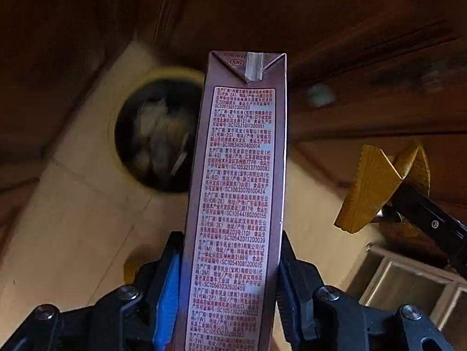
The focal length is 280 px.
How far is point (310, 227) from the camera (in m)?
0.86
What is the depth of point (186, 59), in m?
0.62
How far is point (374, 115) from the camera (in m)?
0.37
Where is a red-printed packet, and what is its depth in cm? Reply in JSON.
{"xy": [238, 175], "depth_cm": 10.3}
